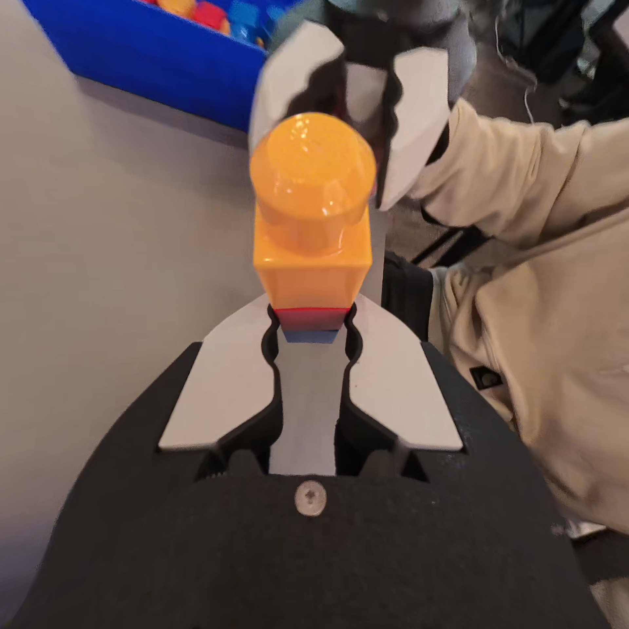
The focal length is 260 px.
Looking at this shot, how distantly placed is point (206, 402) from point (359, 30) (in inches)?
7.65

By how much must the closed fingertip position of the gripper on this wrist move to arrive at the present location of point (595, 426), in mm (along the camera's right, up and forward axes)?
(315, -134, 152)

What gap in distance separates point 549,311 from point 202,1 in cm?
65.0

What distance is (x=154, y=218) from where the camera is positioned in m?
0.285

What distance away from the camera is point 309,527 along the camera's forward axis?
0.045 metres

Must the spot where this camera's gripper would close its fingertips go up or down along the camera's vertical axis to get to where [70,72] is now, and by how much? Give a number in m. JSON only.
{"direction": "up", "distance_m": 0.282}

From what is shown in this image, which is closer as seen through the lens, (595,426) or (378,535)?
(378,535)

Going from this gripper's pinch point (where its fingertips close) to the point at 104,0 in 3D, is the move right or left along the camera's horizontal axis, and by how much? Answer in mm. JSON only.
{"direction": "left", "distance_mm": 190}

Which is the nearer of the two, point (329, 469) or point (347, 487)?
point (347, 487)

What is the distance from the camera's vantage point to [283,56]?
0.417 feet

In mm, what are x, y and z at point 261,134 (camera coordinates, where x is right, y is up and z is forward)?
(-23, 78, 114)

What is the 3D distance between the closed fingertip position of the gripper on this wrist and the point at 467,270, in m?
0.463

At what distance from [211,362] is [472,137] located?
38.0cm

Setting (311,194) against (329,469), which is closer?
(311,194)

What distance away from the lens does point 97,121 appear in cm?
30.6

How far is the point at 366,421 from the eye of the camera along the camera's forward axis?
6.7cm

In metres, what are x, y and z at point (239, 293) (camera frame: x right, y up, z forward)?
(-0.080, 0.022, 0.281)

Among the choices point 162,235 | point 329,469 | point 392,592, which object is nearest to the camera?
point 392,592

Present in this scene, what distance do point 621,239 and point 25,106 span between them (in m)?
0.690

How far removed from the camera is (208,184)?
313 millimetres

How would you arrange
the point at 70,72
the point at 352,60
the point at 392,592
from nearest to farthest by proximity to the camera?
the point at 392,592 < the point at 352,60 < the point at 70,72

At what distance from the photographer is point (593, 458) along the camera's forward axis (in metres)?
0.292

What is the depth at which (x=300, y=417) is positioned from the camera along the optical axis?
0.843 feet

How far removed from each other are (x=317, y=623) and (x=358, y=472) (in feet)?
0.801

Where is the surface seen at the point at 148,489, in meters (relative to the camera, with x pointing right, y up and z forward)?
(-0.034, -0.036, 0.054)

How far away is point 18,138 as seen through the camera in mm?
279
